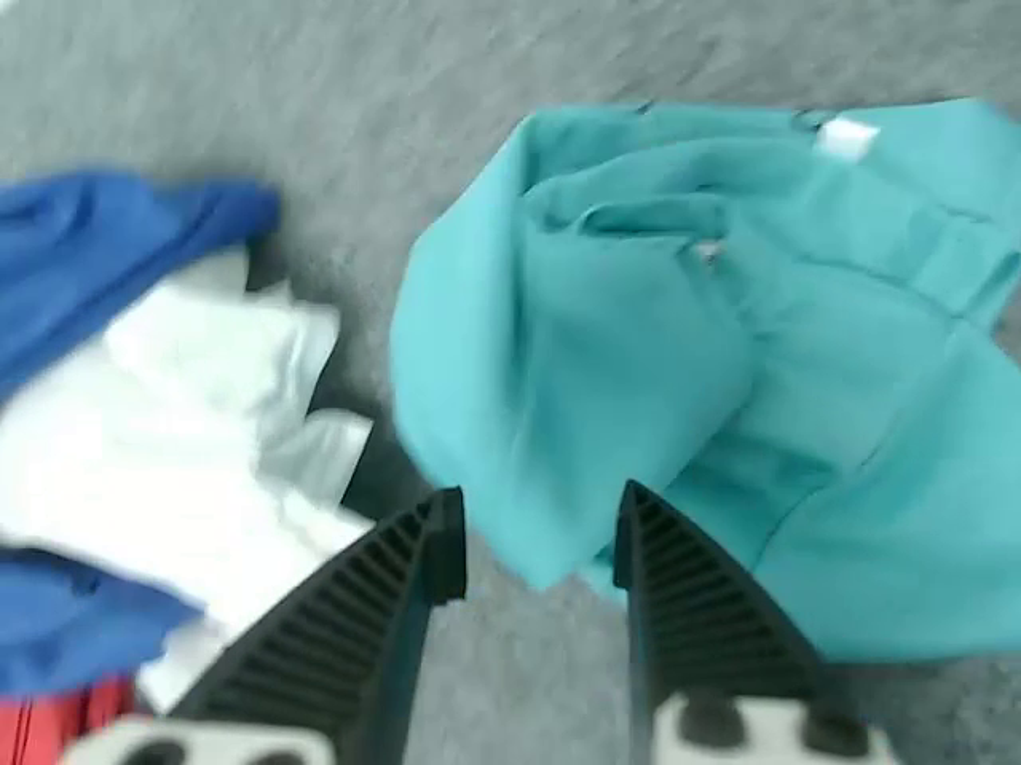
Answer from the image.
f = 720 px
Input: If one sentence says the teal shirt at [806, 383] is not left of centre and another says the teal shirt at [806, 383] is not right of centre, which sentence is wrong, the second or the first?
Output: The second
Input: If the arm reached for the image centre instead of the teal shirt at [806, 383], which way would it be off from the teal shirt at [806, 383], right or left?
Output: Left
